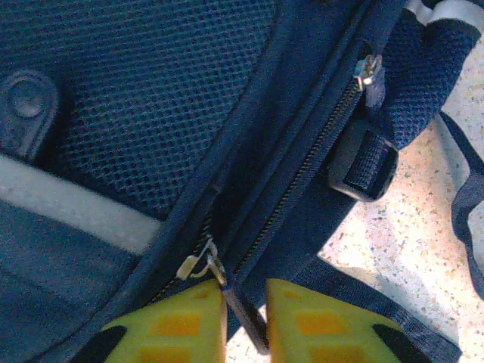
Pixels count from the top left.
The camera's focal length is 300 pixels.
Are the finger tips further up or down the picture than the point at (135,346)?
up
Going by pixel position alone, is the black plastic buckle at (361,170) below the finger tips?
no
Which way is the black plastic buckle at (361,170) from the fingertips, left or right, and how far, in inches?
right by 2.0
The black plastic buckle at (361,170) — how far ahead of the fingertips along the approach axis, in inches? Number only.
2.0
